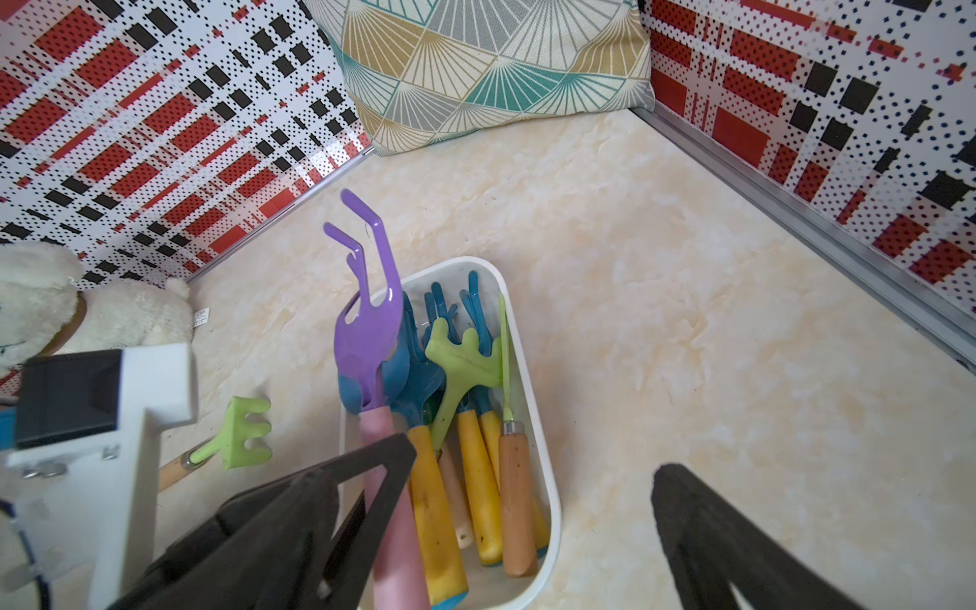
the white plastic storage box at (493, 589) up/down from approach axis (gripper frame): Down: 16.2 cm.
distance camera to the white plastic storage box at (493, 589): 21.6 cm.
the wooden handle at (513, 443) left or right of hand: Right.
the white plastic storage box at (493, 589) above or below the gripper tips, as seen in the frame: Below.
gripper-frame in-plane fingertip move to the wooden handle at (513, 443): Right: 1.4 cm, down: 11.0 cm.
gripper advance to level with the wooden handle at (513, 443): 11.6 cm.
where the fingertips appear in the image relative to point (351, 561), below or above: Above.
